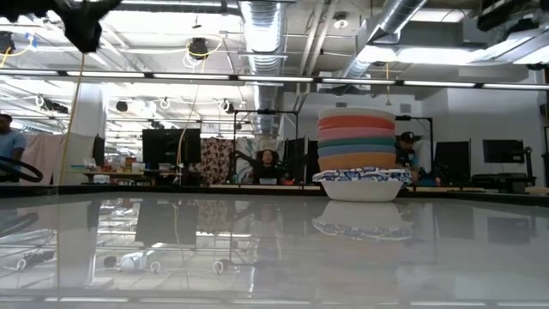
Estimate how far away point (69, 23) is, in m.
0.41
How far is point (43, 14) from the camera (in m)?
0.38
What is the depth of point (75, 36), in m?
0.41
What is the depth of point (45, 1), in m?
0.39
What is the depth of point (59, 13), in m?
0.40
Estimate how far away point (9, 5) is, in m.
0.37
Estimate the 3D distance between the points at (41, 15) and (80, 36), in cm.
4.7
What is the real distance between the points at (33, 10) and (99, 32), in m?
0.09
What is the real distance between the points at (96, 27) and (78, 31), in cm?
5.2
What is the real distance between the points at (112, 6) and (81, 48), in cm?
9.0
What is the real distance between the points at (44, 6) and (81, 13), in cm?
4.2
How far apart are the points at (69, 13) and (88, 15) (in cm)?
3.9
